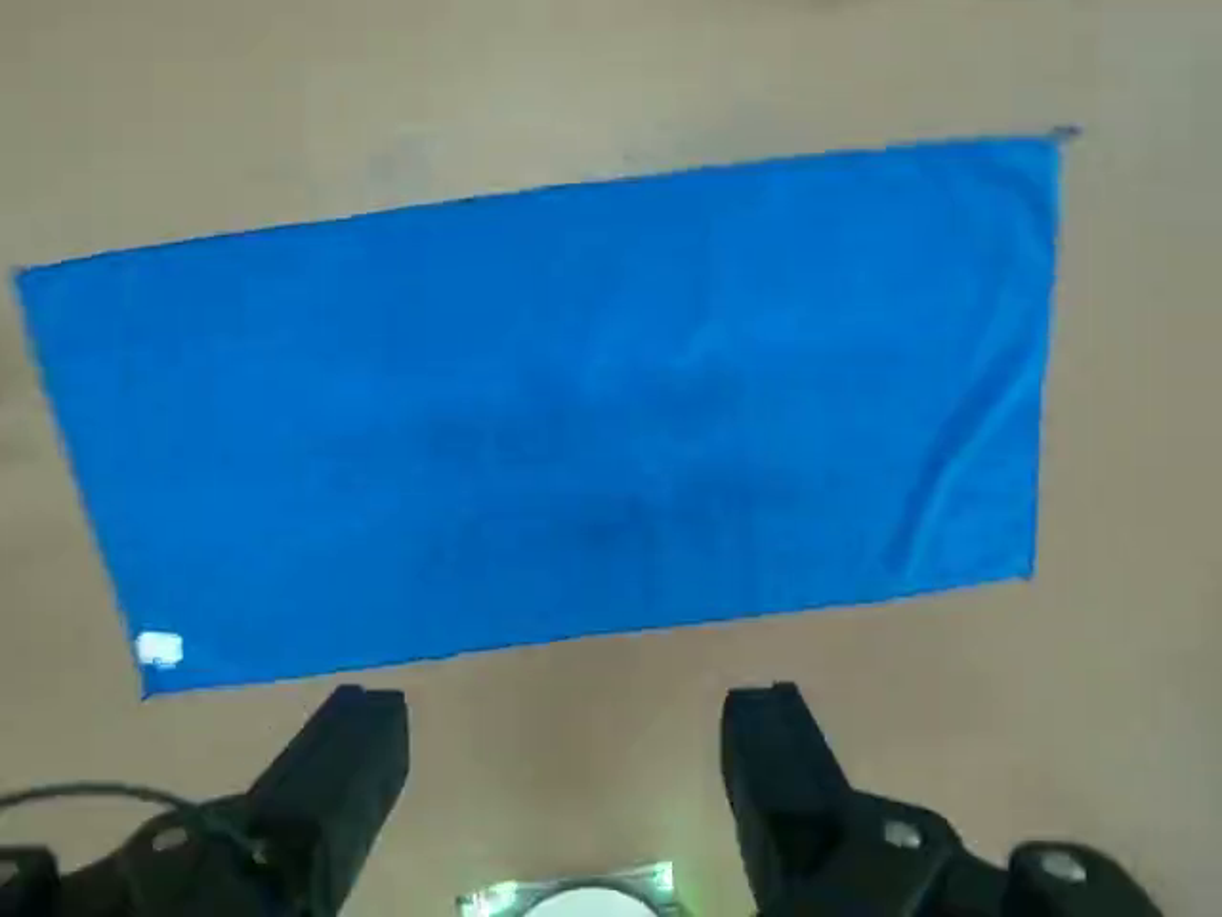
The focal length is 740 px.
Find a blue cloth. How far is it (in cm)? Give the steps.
Location: (430, 430)
Edges: (78, 478), (1045, 350)
Size in the image = √((1045 - 78)² + (478 - 350)²) = 975 px
Real size ≈ 74.0 cm
Distance = focal length × real size / size in the image = 740 × 74.0 / 975 = 56.2 cm
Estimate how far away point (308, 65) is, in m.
0.490
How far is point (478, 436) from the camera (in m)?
0.555
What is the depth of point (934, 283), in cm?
53.9
